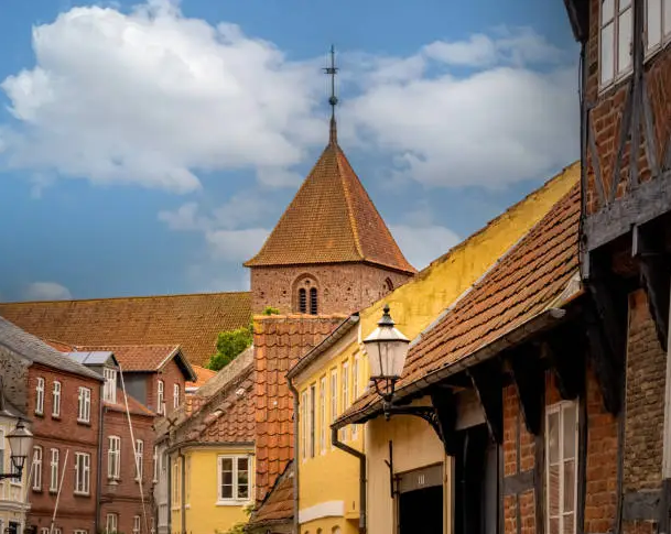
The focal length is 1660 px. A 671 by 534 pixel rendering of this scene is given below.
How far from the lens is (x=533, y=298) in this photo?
1343cm

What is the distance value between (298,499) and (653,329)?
58.8 feet

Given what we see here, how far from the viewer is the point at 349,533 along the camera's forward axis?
2264 cm

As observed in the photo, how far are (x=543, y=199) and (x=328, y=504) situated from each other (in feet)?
22.1

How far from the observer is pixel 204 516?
4968 cm

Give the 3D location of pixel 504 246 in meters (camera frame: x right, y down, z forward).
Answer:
(1.98, -0.25, 19.49)

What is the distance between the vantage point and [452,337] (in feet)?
56.1

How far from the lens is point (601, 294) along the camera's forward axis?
10.8 m

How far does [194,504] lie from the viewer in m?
49.8

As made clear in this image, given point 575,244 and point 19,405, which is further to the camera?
point 19,405

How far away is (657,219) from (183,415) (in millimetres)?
49243

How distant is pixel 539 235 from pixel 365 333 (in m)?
4.87

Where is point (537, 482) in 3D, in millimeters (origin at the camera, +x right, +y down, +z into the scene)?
(1527, 1636, 12539)

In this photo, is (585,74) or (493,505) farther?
(493,505)

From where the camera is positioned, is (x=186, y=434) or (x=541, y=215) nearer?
(x=541, y=215)

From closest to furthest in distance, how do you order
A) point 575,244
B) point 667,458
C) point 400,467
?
point 667,458 → point 575,244 → point 400,467

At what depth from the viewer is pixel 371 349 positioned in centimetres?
1537

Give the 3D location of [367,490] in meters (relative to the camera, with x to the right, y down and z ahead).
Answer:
(0.41, 2.86, 21.16)

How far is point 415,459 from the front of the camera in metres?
17.9

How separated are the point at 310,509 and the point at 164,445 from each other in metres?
38.6

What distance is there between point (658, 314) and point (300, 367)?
696 inches

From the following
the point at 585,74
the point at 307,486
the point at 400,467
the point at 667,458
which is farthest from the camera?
the point at 307,486

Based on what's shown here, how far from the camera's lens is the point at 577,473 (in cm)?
1145
